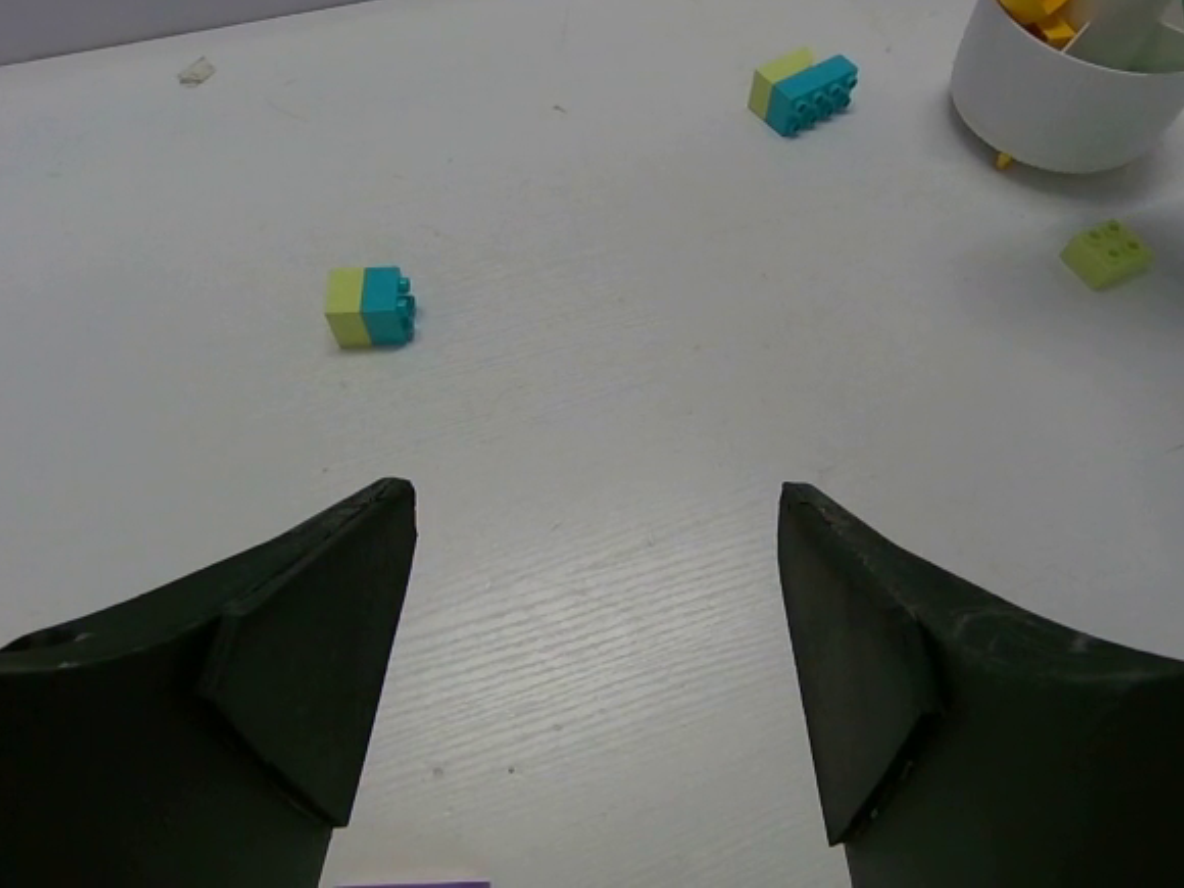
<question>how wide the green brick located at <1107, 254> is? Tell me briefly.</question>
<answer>Looks like 0.043 metres.</answer>
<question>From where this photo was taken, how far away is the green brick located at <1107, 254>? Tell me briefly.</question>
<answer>Its depth is about 0.485 metres.</answer>
